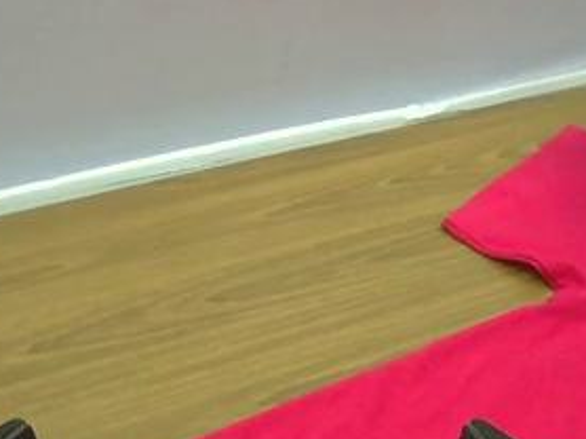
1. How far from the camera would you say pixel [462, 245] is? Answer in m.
About 0.575 m.
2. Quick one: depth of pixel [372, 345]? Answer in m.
It's roughly 0.506 m from the lens.
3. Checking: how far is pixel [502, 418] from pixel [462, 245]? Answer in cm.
Just about 15.0 cm.
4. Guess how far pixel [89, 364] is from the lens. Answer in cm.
Around 50.1 cm.
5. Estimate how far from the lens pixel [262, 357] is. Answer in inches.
19.7 in.
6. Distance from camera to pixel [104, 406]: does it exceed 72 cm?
no
